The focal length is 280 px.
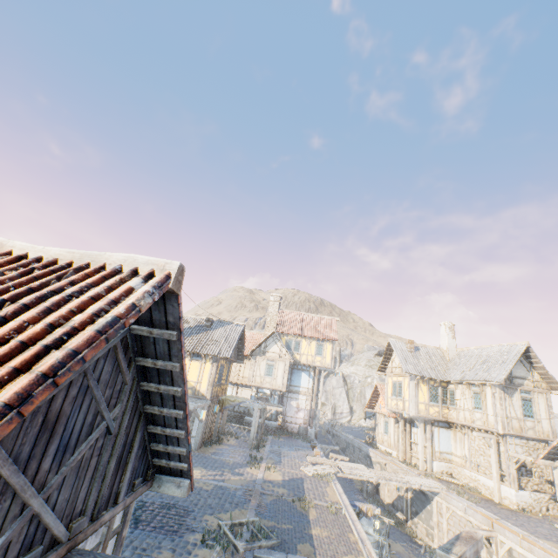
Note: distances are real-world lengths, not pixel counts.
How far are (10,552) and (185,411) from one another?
6.57 feet

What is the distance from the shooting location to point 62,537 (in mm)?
2809

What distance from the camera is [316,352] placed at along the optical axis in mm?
30453

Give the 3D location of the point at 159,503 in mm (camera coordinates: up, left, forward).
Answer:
(-8424, 4466, 10469)

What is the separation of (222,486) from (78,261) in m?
13.8

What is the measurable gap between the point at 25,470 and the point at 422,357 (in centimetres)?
2711

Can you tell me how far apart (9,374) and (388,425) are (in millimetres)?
32226

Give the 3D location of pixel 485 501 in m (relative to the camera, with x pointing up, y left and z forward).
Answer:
(-13.56, -12.55, 16.98)

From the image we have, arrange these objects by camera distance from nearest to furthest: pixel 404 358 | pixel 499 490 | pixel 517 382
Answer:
1. pixel 499 490
2. pixel 517 382
3. pixel 404 358

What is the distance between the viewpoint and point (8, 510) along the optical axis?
2.21 meters

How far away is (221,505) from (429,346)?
2208 cm

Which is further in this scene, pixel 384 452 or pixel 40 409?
pixel 384 452

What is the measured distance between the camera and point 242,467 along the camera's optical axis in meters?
15.9

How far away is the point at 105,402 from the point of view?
320 centimetres

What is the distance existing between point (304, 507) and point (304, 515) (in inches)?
18.7

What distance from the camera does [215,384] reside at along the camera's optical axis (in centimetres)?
2000

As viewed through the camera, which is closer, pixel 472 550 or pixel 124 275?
pixel 124 275

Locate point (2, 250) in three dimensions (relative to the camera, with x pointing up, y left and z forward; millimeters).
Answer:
(323, 3153, 3178)

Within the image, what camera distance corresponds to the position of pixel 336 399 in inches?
2427

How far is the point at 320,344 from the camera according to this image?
3073 centimetres

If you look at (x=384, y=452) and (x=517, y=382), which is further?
(x=384, y=452)

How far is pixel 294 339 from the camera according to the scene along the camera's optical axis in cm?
3094

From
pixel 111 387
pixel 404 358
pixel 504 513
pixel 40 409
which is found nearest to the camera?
pixel 40 409
